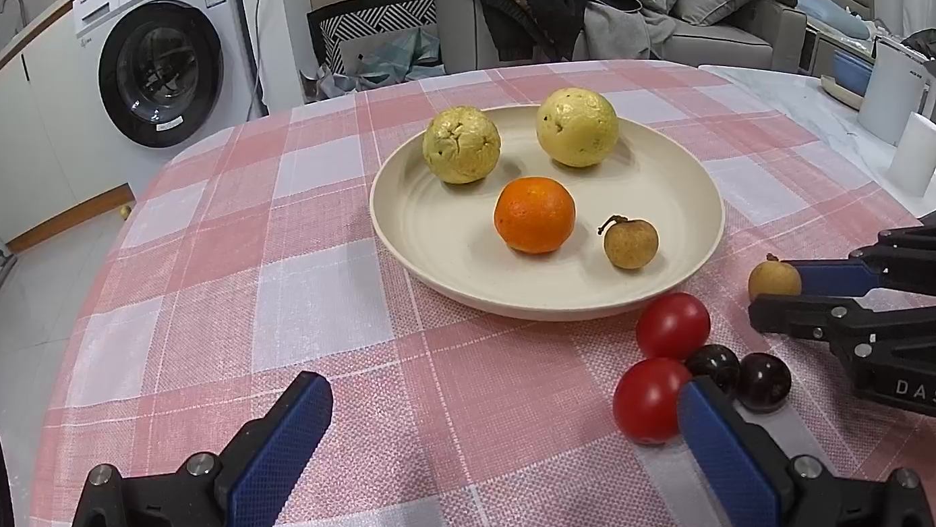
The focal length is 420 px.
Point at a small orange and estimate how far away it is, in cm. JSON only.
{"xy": [535, 208], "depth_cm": 21.2}
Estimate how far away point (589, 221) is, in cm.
25.2
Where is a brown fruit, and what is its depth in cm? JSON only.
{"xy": [633, 239], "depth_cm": 20.5}
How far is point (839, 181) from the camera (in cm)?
30.3
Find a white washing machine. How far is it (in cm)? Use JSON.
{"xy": [195, 74], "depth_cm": 97.9}
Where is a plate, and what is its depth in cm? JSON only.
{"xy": [434, 227], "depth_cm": 25.0}
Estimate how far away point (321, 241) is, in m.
0.248
